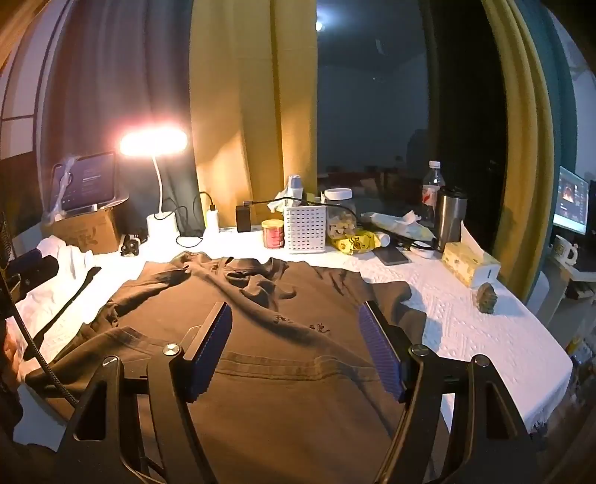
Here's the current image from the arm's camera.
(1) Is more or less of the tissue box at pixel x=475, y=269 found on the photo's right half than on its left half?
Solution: more
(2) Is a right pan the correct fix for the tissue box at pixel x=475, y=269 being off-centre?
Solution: yes
